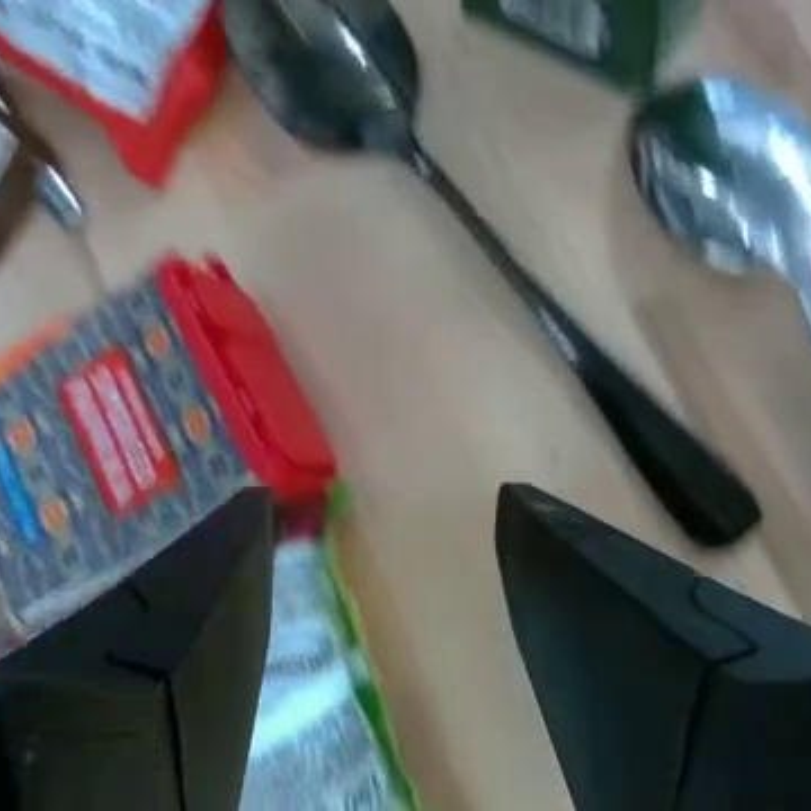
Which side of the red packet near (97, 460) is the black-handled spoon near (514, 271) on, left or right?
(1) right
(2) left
(1)
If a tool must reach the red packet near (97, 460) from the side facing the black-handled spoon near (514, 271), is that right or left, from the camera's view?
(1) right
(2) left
(1)
